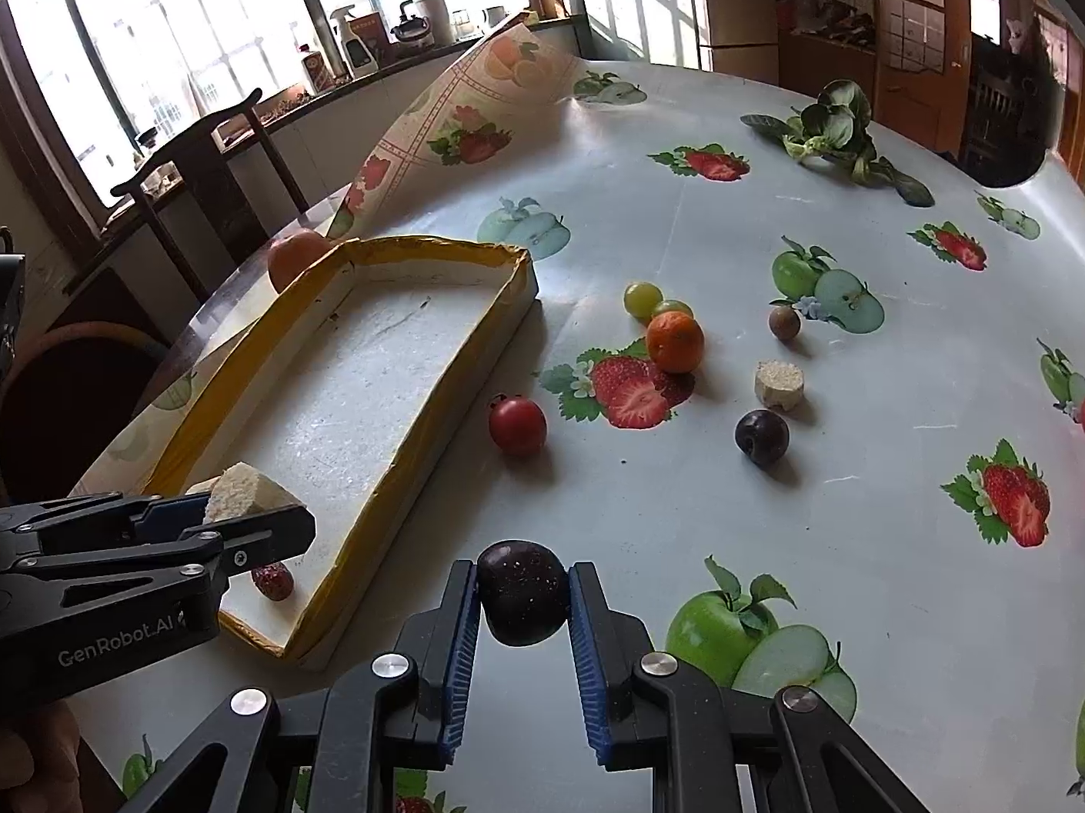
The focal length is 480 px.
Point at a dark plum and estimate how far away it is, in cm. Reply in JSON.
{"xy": [523, 591], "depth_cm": 10.9}
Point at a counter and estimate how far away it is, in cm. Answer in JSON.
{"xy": [852, 508], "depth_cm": 19.3}
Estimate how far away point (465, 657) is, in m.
0.087
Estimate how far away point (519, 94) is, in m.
0.451
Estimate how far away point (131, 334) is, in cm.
92.9
